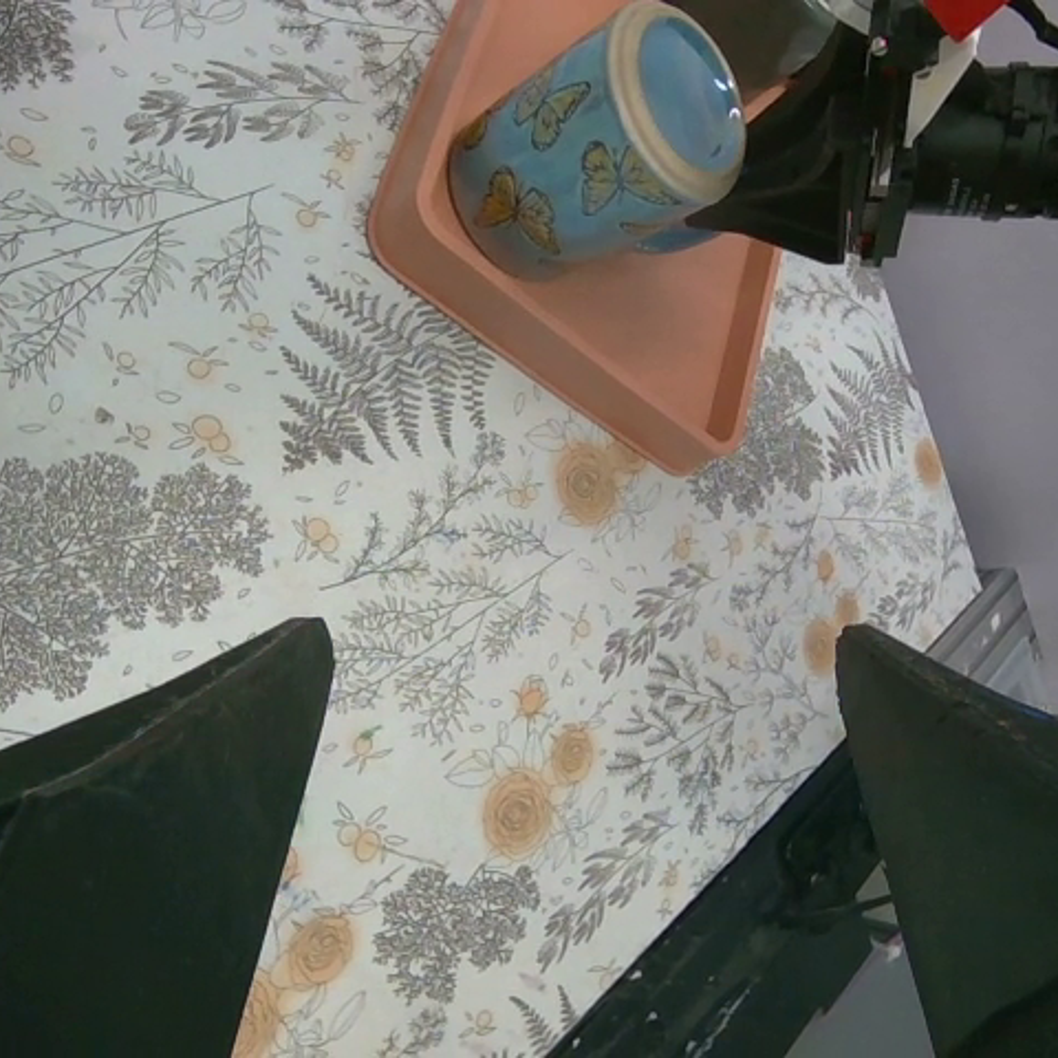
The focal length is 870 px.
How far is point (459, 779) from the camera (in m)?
0.396
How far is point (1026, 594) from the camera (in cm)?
77.3
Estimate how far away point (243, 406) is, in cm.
35.3
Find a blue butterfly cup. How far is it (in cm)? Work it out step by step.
Location: (618, 142)
Edges: (541, 71), (657, 229)
Size in pixels = sqrt((657 - 541)^2 + (229 - 71)^2) = 196 px
Actual size ≈ 8.0 cm
Distance from the camera = focal length * actual size / size in pixels = 870 * 8.0 / 196 = 35.5 cm
